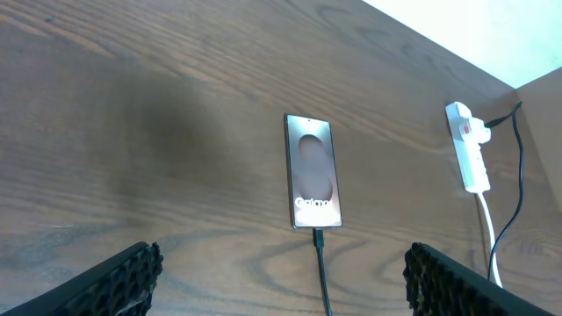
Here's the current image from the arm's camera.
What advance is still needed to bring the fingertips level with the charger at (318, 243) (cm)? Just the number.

21.2

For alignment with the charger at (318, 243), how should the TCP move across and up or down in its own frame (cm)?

right 4.5, down 18.8

